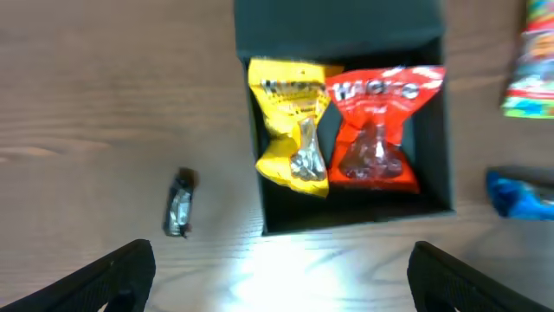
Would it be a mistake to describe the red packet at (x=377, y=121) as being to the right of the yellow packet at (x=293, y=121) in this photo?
no
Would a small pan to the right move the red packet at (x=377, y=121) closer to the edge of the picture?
no
